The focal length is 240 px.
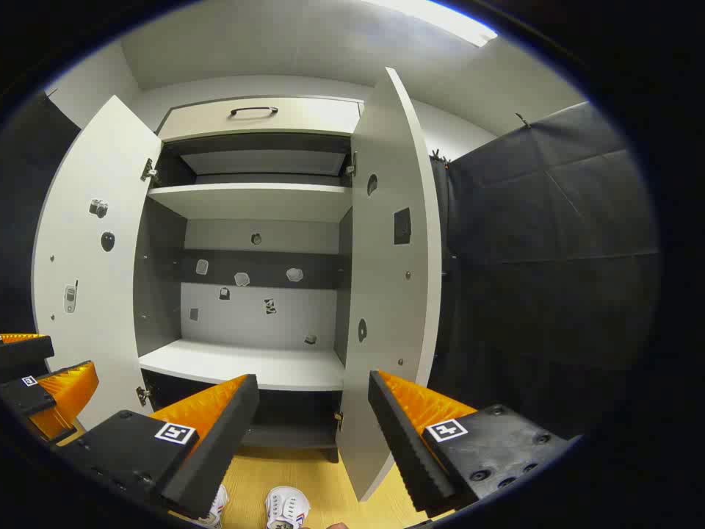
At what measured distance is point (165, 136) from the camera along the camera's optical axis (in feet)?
1.126

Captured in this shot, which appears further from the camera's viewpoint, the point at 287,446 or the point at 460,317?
the point at 460,317

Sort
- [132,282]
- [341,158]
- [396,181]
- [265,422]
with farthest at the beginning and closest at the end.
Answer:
[341,158] > [265,422] > [132,282] > [396,181]

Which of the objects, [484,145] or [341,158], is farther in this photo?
[484,145]

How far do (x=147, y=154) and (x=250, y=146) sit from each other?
0.853ft

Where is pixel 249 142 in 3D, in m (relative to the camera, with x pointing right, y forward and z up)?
(-0.235, 0.461, 0.344)

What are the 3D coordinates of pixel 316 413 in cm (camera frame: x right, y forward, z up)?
(-8.0, 52.9, -47.1)

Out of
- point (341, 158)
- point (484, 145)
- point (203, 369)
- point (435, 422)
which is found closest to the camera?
point (435, 422)

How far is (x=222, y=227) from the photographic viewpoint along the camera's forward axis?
0.642 meters

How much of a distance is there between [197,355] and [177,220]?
44.1 cm

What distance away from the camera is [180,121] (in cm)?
35.5

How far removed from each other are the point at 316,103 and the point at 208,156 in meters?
0.336

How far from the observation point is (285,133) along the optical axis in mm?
444

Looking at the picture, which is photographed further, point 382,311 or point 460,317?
point 460,317

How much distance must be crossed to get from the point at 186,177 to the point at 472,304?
1.189 metres

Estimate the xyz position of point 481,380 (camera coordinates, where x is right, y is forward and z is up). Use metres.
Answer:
(0.555, 0.746, -0.518)

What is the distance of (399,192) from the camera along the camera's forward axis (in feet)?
0.813

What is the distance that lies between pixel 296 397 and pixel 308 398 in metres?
0.039

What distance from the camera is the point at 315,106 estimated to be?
0.453 meters

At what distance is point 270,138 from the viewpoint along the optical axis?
45.7cm

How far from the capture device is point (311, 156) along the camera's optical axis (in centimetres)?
57.8

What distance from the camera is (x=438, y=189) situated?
3.673 ft

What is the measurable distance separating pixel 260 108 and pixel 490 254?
0.970 metres
